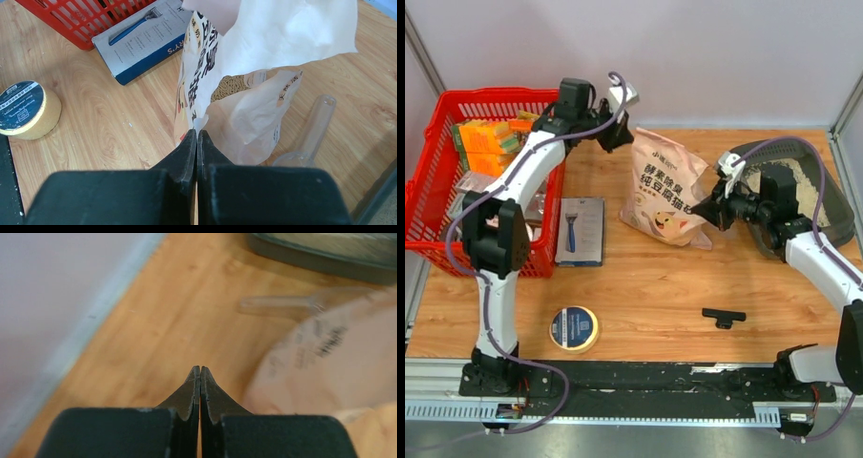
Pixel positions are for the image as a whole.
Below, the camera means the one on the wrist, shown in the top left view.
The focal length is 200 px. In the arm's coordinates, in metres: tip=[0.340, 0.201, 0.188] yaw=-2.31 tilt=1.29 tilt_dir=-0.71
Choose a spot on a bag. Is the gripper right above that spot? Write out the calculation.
Bag: at (262, 51)
Going straight down, the gripper lands at: (204, 168)
Error right in the picture ≈ 0.045 m
Error up in the picture ≈ 0.023 m
Picture right, in the arm's axes = (cos(yaw), sin(yaw)) = (cos(-2.31), sin(-2.31)) = (-0.674, -0.739)
Picture up, in the arm's axes = (-sin(yaw), cos(yaw)) = (0.739, -0.674)
Move = error right × picture right + error up × picture up = 0.045 × (-0.674, -0.739) + 0.023 × (0.739, -0.674) = (-0.013, -0.049) m
Goal = tip + move = (0.340, 0.201) + (-0.013, -0.049) = (0.327, 0.152) m
Distance to move = √((-0.013)² + (-0.049)²) = 0.051 m
Lined up (within 0.02 m)? 0.051 ≥ 0.02, so no
